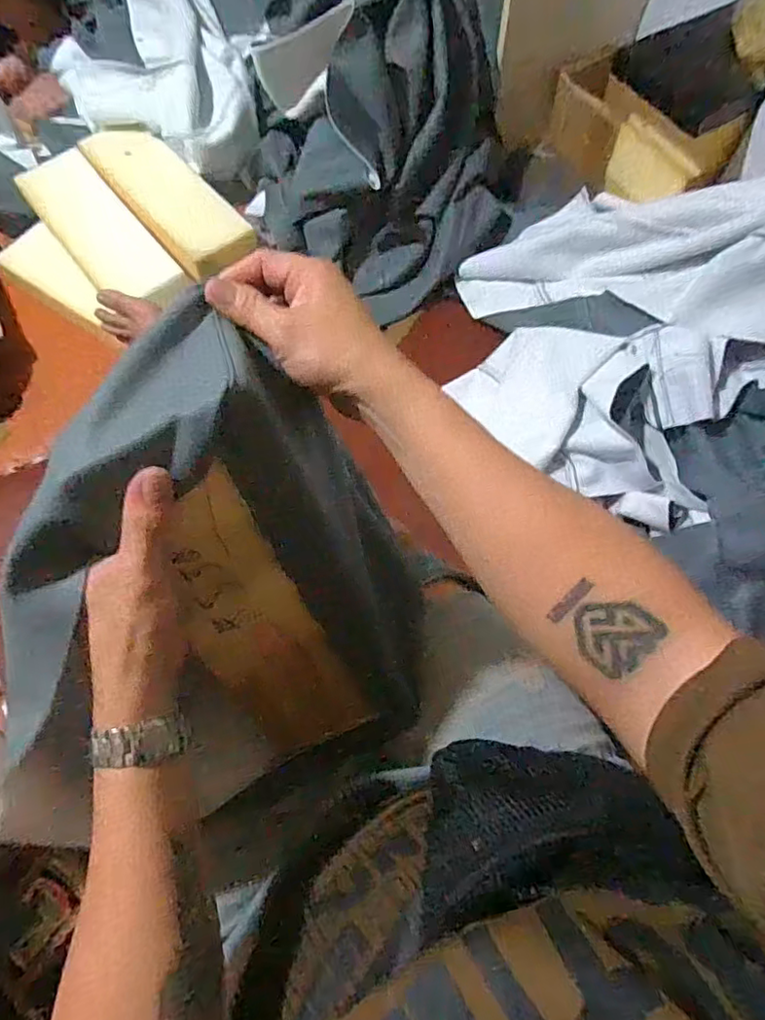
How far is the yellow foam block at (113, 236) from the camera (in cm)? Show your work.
Endpoints: (41, 165), (163, 305)
Actual size ≈ 30.7 cm
Size in the image = √((163 - 41)² + (305 - 165)²) = 186 px
Focal length ≈ 590 px
Depth = focal length · actual size / size in the image = 590 · 30.7 / 186 = 97.4 cm
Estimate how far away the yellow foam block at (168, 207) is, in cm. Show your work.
Endpoints: (110, 130), (232, 265)
Actual size ≈ 31.3 cm
Size in the image = √((232 - 110)² + (265 - 130)²) = 182 px
Depth = focal length · actual size / size in the image = 590 · 31.3 / 182 = 101.5 cm
